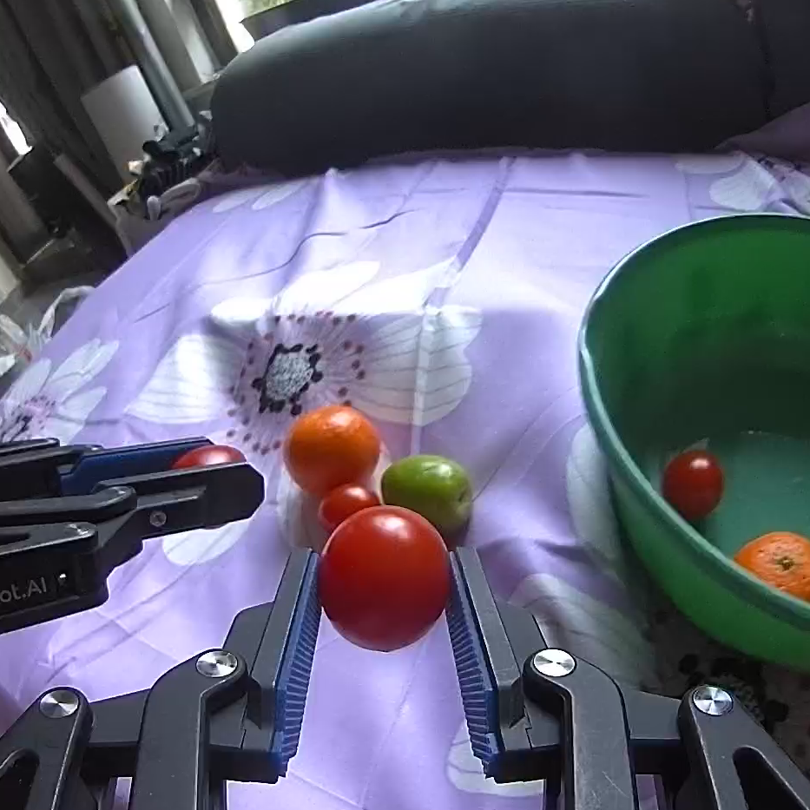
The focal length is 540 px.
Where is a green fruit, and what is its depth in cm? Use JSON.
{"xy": [426, 489], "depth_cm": 21.7}
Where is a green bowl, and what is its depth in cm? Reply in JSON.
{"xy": [777, 226], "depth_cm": 19.1}
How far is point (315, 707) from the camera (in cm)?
18.4
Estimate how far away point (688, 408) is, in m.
0.226
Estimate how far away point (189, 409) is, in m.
0.330
